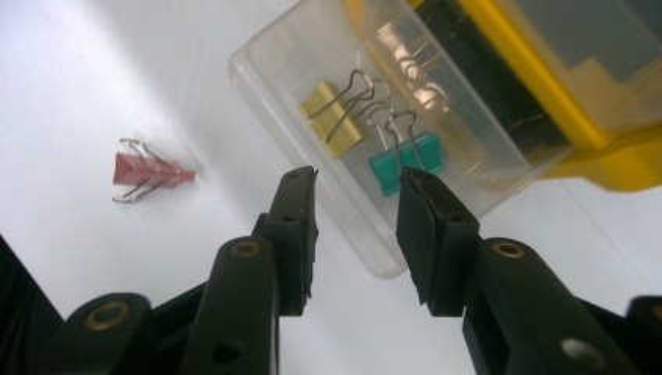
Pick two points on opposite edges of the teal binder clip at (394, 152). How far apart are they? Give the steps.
True size ≈ 4.1 cm
Opposite edges: (371, 164), (434, 134)
Size in the image = √((434 - 371)² + (164 - 134)²) = 70 px
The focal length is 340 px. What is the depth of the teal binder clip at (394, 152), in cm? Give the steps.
Distance = focal length · true size / size in the image = 340 · 4.1 / 70 = 19.9 cm
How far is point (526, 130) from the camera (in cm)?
20.1
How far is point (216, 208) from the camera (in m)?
0.247
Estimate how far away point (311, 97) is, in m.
0.206
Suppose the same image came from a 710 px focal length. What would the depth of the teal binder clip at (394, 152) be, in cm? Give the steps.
Distance = focal length · true size / size in the image = 710 · 4.1 / 70 = 41.6 cm
